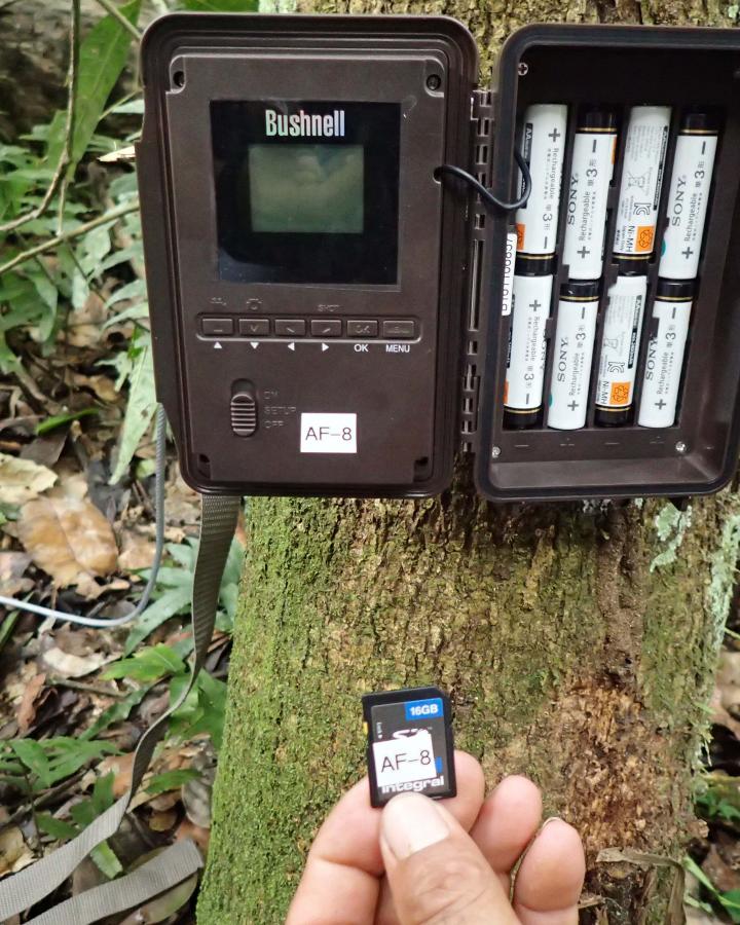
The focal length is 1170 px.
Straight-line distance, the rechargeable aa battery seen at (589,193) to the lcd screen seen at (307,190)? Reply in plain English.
The vector from the rechargeable aa battery seen at (589,193) to the lcd screen seen at (307,190) has a length of 8.2 cm.
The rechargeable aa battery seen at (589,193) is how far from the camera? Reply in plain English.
By my estimate, the rechargeable aa battery seen at (589,193) is 34.3 cm from the camera.
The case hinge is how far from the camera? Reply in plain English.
From the viewpoint of this photo, the case hinge is 33.8 cm away.
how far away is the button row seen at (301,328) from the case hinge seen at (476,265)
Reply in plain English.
The direct distance between the case hinge seen at (476,265) and the button row seen at (301,328) works out to 5.4 cm.
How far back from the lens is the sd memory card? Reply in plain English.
By my estimate, the sd memory card is 34.8 cm from the camera.
